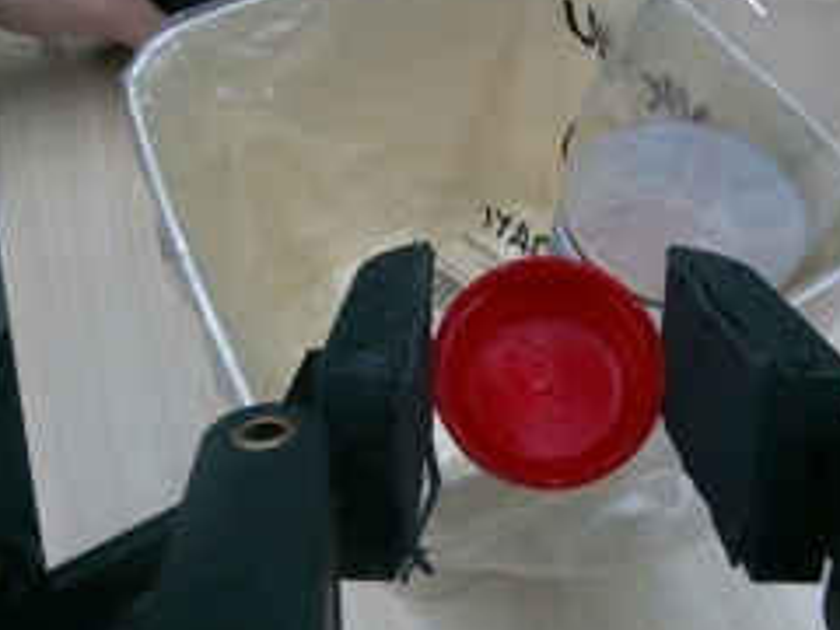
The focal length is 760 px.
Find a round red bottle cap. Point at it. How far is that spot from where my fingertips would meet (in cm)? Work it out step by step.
Where the fingertips would meet: pixel (541, 299), depth ≈ 11.2 cm
Round red bottle cap: pixel (547, 372), depth ≈ 10.1 cm
Forward = object depth − fingertip depth = 10.1 − 11.2 = -1.1 cm
Right of the fingertips ≈ 0.0 cm
Down from the fingertips ≈ 0.9 cm
Distance = √(forward² + right² + down²) = √((-1.1)² + 0.0² + 0.9²) = 1.4 cm
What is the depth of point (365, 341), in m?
0.077
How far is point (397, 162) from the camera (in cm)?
30.0
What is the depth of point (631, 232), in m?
0.176
